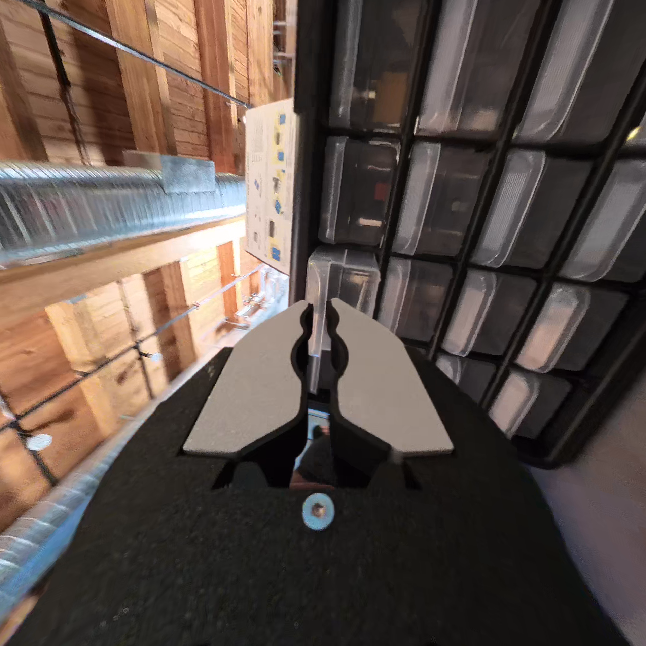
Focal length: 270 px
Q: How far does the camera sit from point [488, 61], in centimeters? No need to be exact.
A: 12 centimeters
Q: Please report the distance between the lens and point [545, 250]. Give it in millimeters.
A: 150 millimeters
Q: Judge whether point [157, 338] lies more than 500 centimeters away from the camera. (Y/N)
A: N
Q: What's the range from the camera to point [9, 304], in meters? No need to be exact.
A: 1.58 meters
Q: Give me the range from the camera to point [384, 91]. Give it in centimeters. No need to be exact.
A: 14 centimeters
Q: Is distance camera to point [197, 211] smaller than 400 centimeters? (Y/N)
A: Y
